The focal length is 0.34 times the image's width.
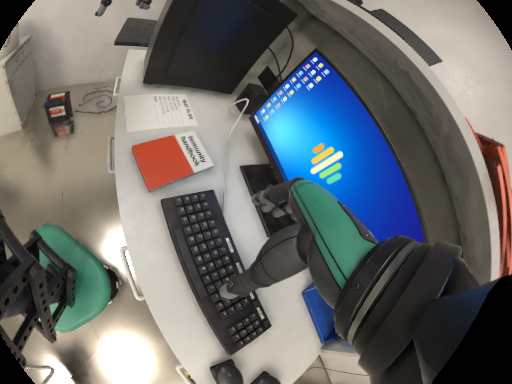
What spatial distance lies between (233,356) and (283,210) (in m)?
0.355

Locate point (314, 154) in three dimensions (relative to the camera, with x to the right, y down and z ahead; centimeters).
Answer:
(13.3, -8.5, 38.1)

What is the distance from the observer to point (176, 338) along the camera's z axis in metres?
0.231

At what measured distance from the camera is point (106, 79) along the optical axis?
3.439 ft

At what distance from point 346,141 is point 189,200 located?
0.351 m

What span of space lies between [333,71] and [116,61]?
188.0 cm

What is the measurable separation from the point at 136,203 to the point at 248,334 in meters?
0.370

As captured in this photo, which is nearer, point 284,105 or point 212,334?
point 212,334

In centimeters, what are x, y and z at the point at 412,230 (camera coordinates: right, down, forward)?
(29.7, 7.3, 23.6)

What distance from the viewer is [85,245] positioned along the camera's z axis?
67.0 cm

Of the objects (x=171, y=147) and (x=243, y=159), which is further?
(x=243, y=159)

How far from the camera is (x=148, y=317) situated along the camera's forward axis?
2.401 feet

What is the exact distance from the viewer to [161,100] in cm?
43.1

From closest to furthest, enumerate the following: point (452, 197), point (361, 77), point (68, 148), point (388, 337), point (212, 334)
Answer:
point (388, 337) → point (212, 334) → point (452, 197) → point (361, 77) → point (68, 148)

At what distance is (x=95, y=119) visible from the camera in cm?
93.6

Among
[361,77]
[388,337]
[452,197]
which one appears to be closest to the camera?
[388,337]

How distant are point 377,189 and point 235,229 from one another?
0.329 m

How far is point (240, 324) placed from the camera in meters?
0.298

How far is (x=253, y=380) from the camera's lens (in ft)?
0.818

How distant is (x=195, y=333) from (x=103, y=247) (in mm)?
939

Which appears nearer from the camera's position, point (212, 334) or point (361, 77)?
point (212, 334)

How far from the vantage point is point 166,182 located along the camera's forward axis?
346 mm

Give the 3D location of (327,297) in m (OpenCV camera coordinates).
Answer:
(0.034, 0.050, 0.068)
